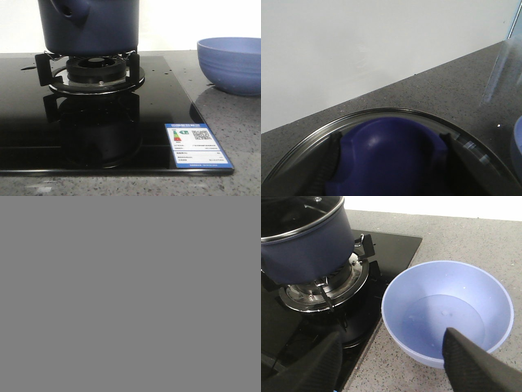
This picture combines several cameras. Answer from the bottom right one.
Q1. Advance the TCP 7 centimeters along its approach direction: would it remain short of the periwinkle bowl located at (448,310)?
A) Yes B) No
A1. A

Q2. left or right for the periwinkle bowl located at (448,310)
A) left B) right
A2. B

